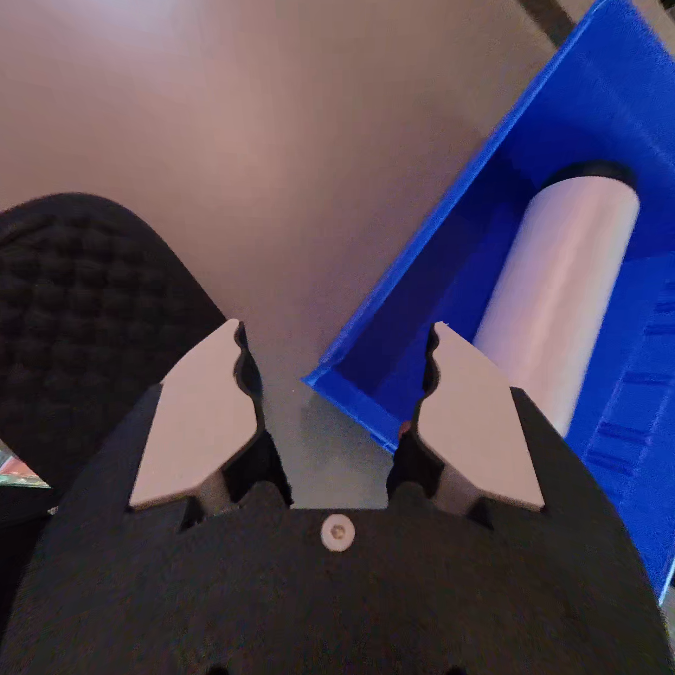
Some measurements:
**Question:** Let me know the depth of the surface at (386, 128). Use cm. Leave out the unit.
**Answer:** 23.9

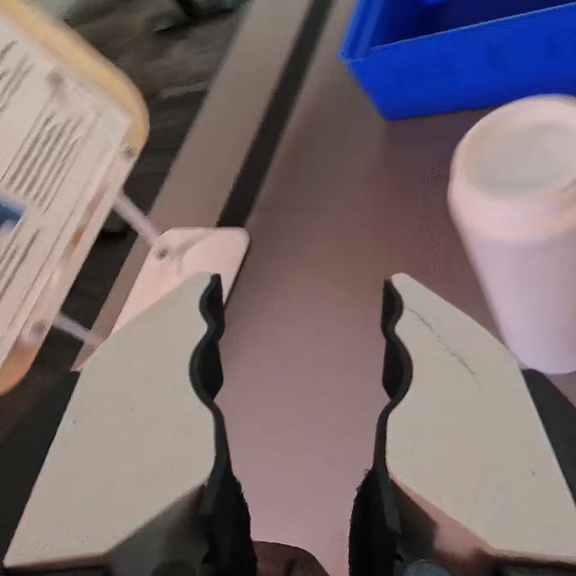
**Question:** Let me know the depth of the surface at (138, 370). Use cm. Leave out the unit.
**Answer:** 9.2

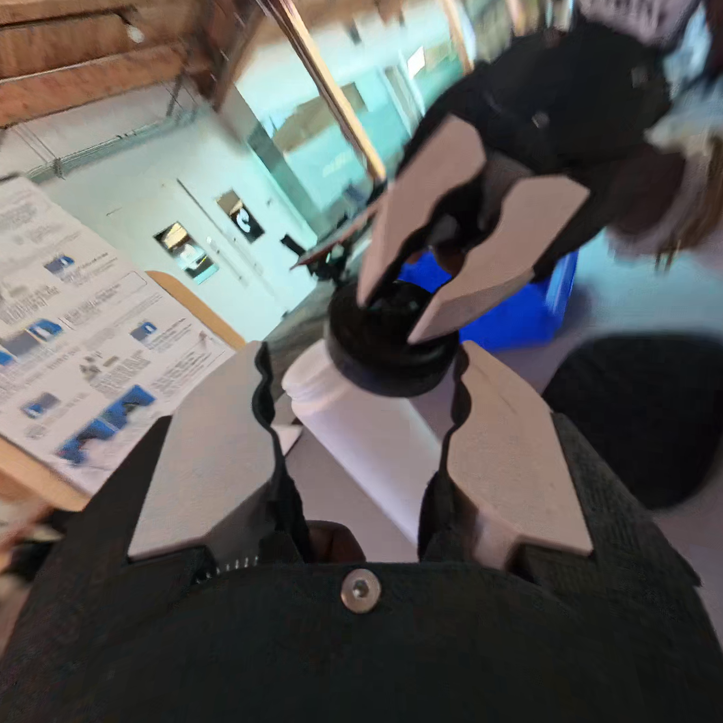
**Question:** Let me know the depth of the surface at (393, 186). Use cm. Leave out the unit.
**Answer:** 14.4

